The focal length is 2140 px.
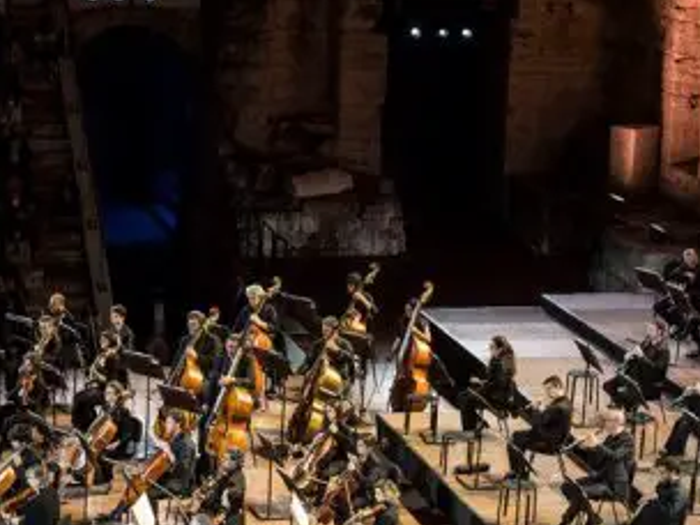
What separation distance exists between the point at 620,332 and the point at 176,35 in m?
9.49

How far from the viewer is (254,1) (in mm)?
29947

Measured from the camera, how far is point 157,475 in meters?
19.2

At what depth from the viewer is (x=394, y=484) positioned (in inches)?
749

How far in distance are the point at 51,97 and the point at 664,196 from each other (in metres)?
8.50

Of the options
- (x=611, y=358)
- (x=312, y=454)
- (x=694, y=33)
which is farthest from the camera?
(x=694, y=33)

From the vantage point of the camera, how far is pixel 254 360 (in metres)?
20.6

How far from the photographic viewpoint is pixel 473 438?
68.5ft

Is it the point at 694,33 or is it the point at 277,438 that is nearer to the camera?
the point at 277,438

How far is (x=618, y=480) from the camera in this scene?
18.2m

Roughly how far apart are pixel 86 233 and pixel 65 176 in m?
1.24

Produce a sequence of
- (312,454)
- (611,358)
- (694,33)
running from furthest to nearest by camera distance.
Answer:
1. (694,33)
2. (611,358)
3. (312,454)

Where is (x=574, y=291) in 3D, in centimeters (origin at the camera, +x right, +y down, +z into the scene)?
(298, 39, 2863)

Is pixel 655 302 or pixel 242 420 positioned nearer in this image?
pixel 242 420

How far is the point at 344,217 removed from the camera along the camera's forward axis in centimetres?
2957

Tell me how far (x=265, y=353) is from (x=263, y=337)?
3.43 feet

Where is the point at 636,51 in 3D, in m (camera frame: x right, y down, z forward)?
(4.09, -3.00, 30.92)

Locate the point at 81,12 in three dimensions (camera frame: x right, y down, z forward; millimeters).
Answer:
(-3798, -3535, 30407)

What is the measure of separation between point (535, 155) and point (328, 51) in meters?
3.53

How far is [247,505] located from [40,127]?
8647 mm

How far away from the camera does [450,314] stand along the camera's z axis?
2632cm

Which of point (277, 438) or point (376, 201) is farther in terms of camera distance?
point (376, 201)

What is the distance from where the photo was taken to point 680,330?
23.6 metres
